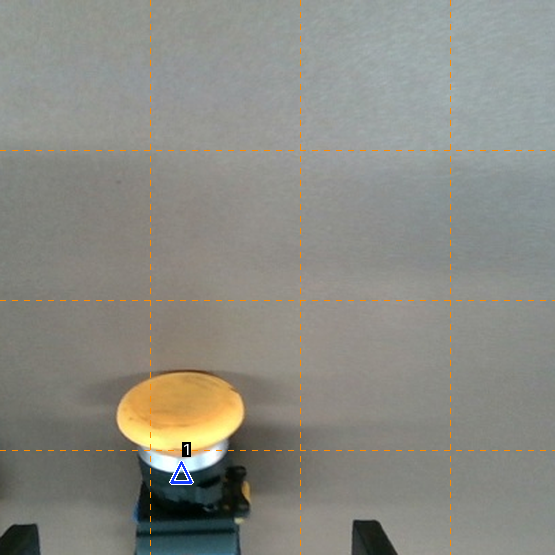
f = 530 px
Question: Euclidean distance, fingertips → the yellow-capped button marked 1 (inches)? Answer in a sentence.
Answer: I estimate 0.9 inches.

